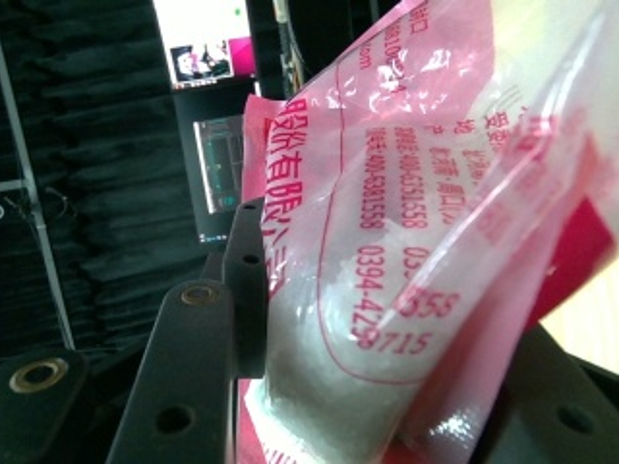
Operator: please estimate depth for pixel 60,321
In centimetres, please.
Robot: roughly 337.5 centimetres
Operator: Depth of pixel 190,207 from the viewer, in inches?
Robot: roughly 122.0 inches
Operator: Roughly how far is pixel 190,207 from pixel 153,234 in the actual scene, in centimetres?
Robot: roughly 39.1 centimetres
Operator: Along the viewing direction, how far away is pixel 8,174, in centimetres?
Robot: roughly 314.5 centimetres
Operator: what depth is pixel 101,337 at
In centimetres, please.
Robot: roughly 339.8 centimetres
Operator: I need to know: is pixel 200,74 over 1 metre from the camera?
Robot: yes
